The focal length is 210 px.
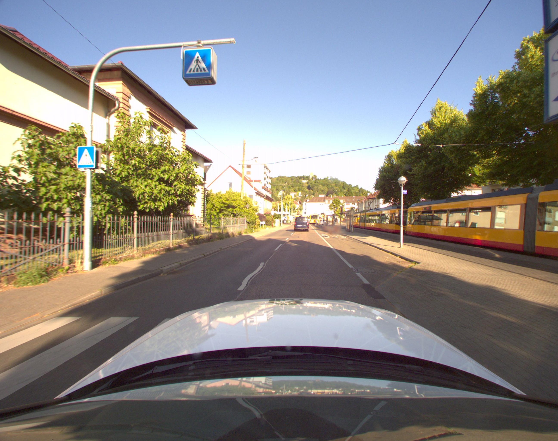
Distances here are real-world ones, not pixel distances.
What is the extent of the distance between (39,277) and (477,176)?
1218 inches

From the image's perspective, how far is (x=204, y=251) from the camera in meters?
10.2

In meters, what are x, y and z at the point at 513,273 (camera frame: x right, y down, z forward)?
(6.82, 1.57, 6.18)

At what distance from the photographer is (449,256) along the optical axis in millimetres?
9607

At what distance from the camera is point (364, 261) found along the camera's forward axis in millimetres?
7689

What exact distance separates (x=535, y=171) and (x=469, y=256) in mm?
9853

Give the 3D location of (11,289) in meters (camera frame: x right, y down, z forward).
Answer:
(-5.69, 1.45, 4.39)

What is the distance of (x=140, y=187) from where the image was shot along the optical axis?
8352mm

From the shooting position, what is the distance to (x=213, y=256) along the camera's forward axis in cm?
945

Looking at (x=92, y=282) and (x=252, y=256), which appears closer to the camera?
(x=92, y=282)

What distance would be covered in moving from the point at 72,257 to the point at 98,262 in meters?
1.26

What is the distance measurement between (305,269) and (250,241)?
1010cm

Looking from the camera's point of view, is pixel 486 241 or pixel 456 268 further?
pixel 486 241

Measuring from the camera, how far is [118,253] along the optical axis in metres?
7.86

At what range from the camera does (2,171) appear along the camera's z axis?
22.7 ft

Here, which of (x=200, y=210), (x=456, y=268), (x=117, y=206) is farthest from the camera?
(x=200, y=210)

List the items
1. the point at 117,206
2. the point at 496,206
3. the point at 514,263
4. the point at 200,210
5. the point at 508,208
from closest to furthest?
the point at 117,206 → the point at 514,263 → the point at 496,206 → the point at 508,208 → the point at 200,210

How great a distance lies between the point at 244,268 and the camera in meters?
6.93

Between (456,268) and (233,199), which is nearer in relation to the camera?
(456,268)

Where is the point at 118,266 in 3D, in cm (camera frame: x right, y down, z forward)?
(-520, 147, 659)

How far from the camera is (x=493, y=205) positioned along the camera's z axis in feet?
37.6

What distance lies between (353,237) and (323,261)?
450 inches

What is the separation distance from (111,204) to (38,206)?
2032 millimetres
